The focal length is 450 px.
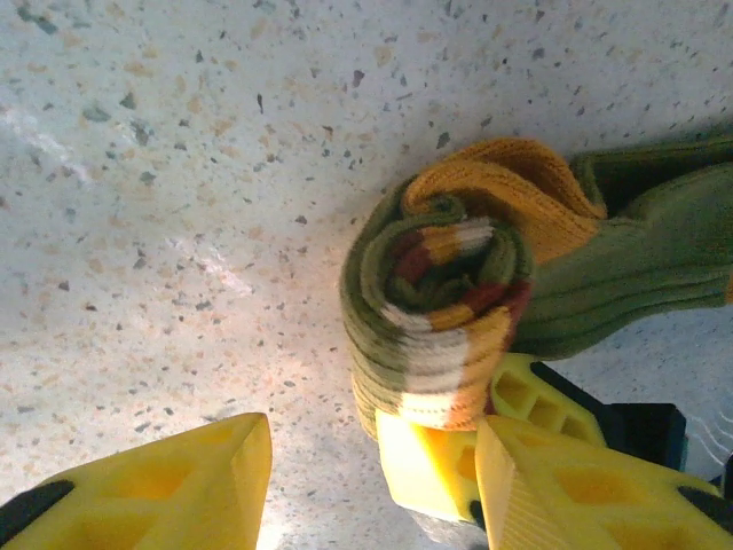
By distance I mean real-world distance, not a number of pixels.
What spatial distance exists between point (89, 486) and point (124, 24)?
0.238 ft

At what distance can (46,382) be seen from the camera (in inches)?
4.54

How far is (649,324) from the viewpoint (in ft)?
0.714

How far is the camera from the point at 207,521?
6.1cm

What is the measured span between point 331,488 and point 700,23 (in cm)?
22.1

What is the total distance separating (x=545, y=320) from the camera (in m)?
0.161

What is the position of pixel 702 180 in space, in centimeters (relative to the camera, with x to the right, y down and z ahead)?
(10.5, -2.9, 13.8)

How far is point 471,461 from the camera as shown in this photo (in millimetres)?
127

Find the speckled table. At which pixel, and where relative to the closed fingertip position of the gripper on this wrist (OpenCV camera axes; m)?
[173, 172], offset (-0.041, -0.055, -0.001)

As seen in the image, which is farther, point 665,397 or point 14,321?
point 665,397

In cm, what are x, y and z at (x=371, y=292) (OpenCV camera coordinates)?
(0.1, 0.4, 9.3)

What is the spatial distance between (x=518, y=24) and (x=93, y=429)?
0.158 m

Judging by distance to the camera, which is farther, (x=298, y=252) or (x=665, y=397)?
(x=665, y=397)

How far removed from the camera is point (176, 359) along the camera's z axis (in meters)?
0.126

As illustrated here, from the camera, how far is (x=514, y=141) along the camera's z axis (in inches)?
4.32

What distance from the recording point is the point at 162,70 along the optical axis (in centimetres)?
8.0

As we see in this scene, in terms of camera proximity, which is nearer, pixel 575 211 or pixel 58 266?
pixel 58 266

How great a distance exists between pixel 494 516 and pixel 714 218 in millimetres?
136
